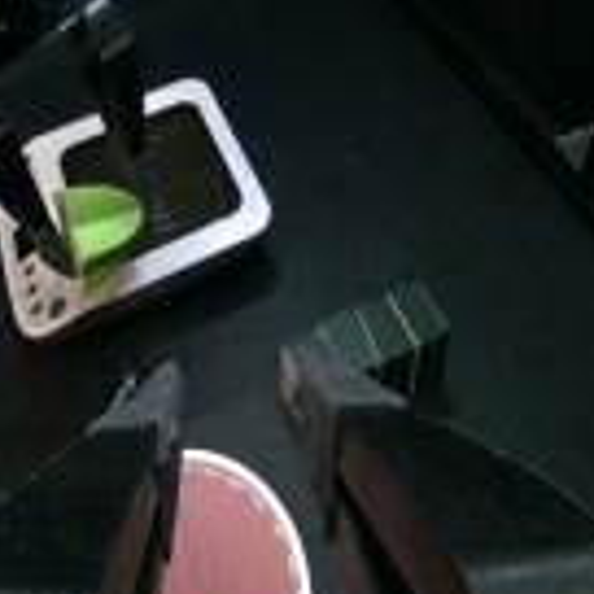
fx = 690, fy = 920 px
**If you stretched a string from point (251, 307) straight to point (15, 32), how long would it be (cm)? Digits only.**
20.1

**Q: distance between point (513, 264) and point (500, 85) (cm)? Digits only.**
13.4

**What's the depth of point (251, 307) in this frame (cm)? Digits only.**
46.4

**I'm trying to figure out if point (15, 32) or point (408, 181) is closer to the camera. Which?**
point (15, 32)

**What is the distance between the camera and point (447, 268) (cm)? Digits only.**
48.8

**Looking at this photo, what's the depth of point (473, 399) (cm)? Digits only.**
43.1

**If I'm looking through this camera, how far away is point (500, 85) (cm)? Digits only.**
56.8

